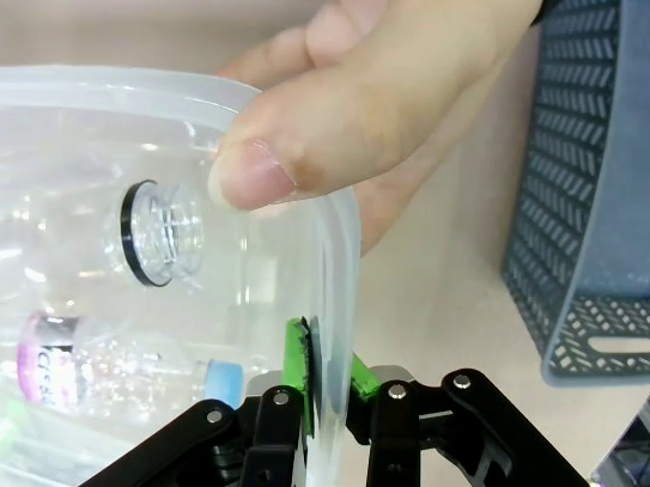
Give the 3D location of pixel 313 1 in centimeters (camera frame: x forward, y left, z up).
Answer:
(27.4, 0.7, 17.0)

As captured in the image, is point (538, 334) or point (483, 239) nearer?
point (538, 334)

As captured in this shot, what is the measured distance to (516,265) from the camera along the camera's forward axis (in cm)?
32.0

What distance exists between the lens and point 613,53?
0.18 metres

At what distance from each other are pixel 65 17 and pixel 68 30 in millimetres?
13

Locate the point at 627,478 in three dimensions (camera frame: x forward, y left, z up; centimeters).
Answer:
(124.1, -121.8, -92.1)

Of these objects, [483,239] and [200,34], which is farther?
[483,239]

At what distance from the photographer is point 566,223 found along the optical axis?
0.799 feet

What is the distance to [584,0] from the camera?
0.684ft

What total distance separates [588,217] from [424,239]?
0.14m

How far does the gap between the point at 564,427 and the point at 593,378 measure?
240mm

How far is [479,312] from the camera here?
0.37 meters

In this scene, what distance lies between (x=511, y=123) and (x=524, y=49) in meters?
0.06

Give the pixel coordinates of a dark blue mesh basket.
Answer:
[617,192]

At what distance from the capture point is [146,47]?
0.942 feet

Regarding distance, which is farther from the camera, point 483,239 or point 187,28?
point 483,239

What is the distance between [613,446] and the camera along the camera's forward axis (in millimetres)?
449

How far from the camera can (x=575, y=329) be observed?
307mm
